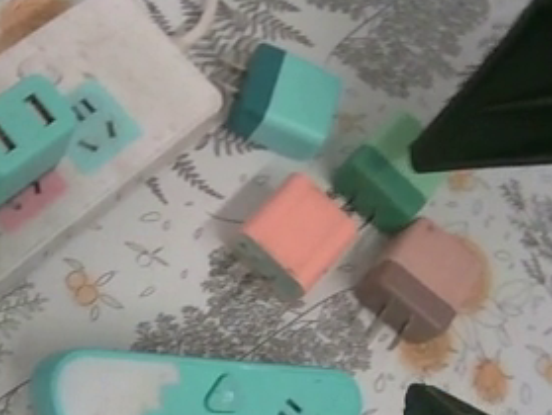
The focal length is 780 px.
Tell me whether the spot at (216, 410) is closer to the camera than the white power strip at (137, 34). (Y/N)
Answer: Y
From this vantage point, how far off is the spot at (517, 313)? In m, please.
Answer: Approximately 0.410 m
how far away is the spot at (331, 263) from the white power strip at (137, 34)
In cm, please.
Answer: Approximately 13.5 cm
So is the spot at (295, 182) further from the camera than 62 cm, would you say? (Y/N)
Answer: N
